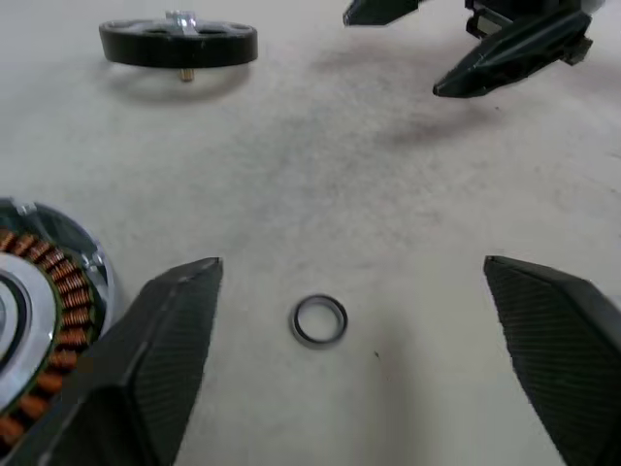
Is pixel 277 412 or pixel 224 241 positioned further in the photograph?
pixel 224 241

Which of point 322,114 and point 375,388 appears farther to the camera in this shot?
point 322,114

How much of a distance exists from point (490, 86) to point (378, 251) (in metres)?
0.103

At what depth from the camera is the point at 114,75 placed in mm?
205

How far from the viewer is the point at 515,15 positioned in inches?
7.92

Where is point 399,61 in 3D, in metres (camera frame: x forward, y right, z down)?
(0.250, 0.057, -0.114)

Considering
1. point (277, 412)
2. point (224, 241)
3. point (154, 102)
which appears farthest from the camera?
point (154, 102)

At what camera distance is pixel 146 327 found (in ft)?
0.209

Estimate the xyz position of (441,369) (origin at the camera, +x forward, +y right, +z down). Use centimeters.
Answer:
(12.2, 4.1, 4.3)

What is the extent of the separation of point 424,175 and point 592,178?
90 mm

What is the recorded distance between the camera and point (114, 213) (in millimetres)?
149

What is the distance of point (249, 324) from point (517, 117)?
0.640ft

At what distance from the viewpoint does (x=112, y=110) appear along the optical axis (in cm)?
18.7

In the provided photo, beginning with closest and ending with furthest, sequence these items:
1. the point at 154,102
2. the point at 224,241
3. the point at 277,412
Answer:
the point at 277,412, the point at 224,241, the point at 154,102

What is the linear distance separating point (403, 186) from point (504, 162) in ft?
0.199

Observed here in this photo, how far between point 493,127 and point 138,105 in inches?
7.47

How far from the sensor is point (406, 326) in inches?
5.16

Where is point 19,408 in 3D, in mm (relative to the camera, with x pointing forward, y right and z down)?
(88, -69, 41)

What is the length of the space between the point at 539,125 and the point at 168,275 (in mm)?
222

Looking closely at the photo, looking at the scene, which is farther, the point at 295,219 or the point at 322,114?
the point at 322,114

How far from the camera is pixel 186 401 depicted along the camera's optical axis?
0.249 ft

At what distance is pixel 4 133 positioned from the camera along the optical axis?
168 mm

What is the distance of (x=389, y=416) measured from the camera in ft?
0.368
